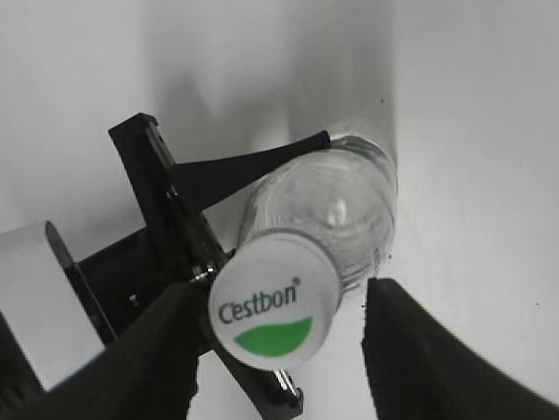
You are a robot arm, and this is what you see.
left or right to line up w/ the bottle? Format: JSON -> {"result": "right"}
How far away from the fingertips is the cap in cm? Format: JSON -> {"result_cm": 0.7}
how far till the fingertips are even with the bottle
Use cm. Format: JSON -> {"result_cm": 4.6}
